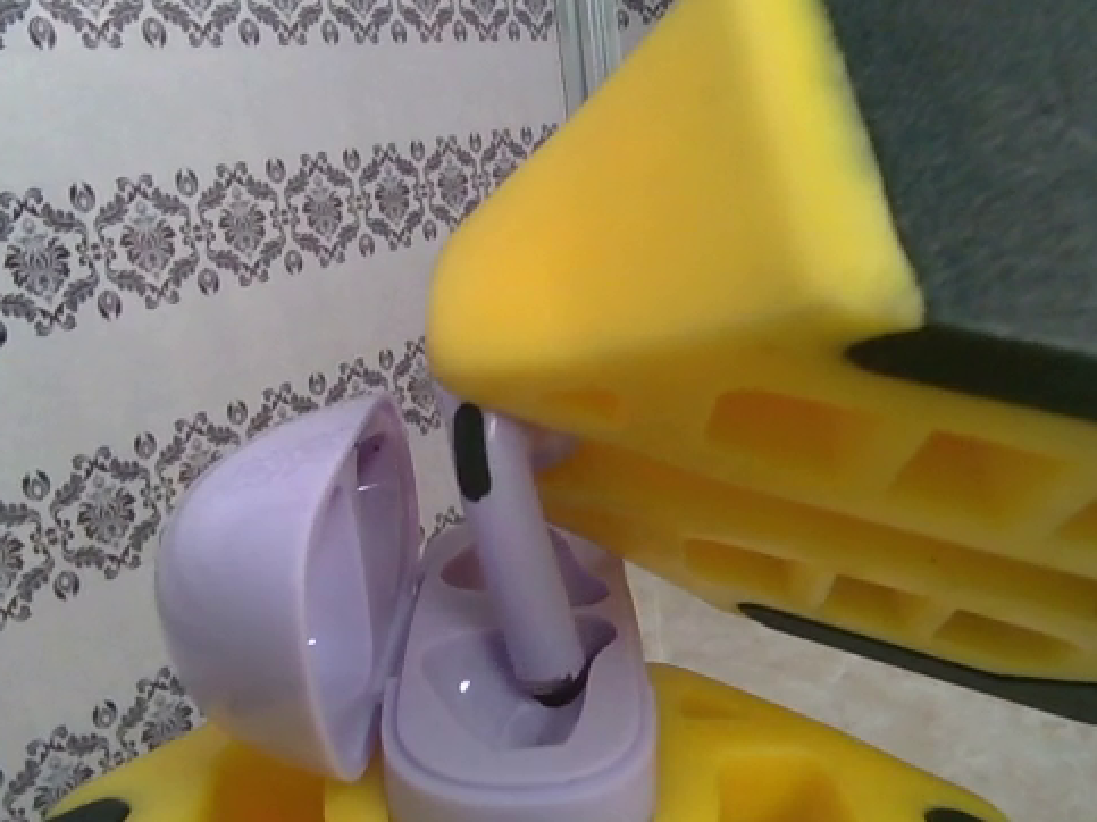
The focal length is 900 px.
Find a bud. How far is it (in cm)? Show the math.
Pixel: (525, 582)
Endpoints: (482, 411), (556, 699)
Span in the image = √((556 − 482)² + (699 − 411)²) = 297 px
Real span ≈ 2.4 cm
Distance from the camera = focal length × real span ÷ span in the image = 900 × 2.4 ÷ 297 = 7.3 cm
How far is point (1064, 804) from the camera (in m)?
0.454
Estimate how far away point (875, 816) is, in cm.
6.1
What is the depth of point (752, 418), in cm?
6.1
